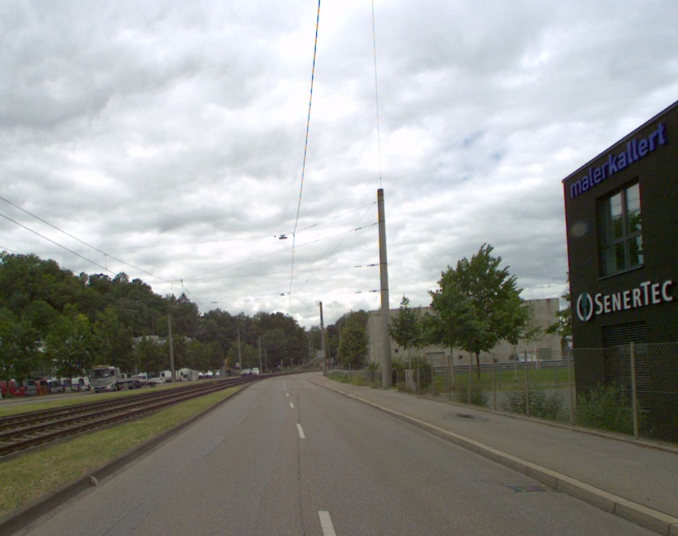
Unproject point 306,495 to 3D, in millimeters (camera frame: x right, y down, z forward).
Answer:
(-393, 2652, 6140)

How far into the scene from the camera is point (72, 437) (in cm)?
1120

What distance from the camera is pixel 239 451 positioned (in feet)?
31.0

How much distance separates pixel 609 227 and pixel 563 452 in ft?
36.4

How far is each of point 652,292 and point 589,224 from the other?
3.66 m

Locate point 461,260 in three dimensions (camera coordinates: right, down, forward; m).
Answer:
(7.58, -0.23, 37.31)

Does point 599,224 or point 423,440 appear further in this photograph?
point 599,224

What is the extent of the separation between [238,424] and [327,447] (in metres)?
4.71

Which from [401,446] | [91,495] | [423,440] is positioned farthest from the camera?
[423,440]

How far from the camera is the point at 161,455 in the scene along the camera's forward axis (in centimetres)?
896

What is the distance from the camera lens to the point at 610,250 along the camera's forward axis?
18.1 m

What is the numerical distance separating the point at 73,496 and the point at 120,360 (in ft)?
209

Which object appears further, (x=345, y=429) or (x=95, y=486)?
(x=345, y=429)

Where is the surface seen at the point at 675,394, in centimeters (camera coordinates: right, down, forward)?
(487, 191, 868)

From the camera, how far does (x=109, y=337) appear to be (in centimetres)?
6680

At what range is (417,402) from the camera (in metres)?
19.8

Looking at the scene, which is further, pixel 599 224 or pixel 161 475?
pixel 599 224

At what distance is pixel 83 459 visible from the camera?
8000 millimetres

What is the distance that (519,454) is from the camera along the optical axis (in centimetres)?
858

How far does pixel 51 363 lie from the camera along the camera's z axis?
178 ft

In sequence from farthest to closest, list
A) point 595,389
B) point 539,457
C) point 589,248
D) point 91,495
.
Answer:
point 589,248 > point 595,389 > point 539,457 > point 91,495

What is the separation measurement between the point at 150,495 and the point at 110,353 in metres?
64.6

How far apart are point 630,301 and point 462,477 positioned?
440 inches
